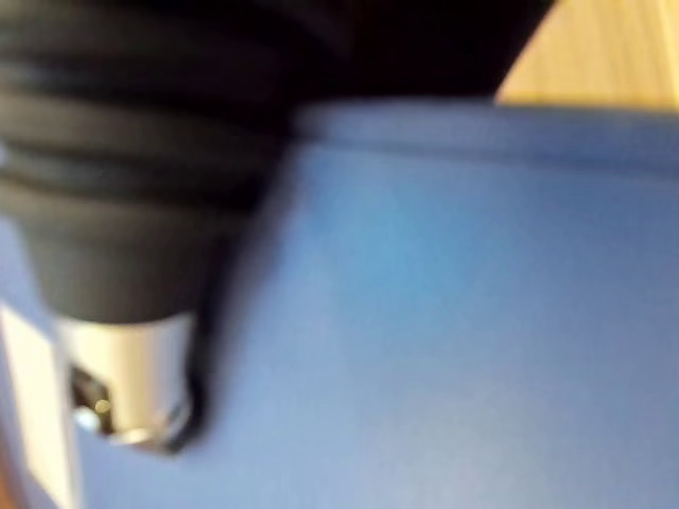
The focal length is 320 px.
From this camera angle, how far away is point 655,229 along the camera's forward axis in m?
0.094

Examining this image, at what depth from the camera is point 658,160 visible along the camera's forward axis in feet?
0.284

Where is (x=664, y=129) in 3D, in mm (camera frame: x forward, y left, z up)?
(83, -89, 36)

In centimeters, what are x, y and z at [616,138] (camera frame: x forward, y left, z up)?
(9.0, -8.2, 3.6)

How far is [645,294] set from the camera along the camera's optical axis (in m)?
0.102

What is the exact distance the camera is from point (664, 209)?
9.1 cm

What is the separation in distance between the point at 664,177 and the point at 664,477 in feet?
0.339

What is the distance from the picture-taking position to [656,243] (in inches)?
3.76

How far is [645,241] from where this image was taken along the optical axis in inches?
3.82

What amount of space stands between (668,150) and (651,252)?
32 millimetres

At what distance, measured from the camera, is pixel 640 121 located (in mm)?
86

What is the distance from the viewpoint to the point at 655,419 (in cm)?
10.7

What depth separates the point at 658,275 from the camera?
9.8 cm

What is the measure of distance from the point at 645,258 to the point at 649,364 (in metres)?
0.037

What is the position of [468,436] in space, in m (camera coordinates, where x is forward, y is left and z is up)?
(0.135, -0.058, -0.072)
